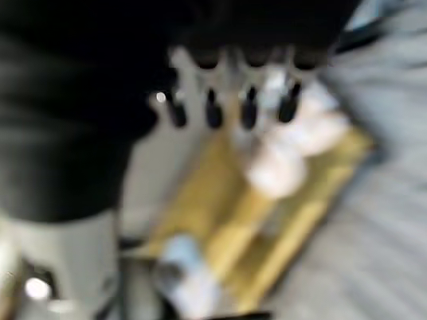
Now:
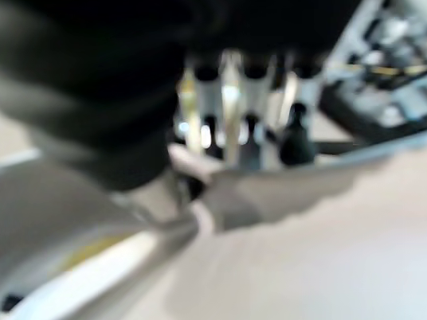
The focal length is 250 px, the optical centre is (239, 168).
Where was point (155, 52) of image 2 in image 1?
on the gripper
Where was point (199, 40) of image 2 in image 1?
on the gripper
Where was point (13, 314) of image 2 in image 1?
out of view
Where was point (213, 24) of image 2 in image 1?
on the gripper
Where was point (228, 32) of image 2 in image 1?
on the gripper
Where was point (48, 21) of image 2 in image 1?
on the gripper
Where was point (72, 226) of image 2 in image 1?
out of view
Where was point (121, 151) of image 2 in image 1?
on the gripper
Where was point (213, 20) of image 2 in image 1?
on the gripper
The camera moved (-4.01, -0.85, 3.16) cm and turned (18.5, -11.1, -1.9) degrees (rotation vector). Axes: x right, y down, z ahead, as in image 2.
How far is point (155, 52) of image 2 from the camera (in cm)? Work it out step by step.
Same point in image 1: it moves with the camera, so can't triangulate
Estimated depth: about 5.8 cm
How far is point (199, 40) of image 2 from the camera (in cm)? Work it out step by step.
Same point in image 1: it moves with the camera, so can't triangulate
Estimated depth: about 7.1 cm
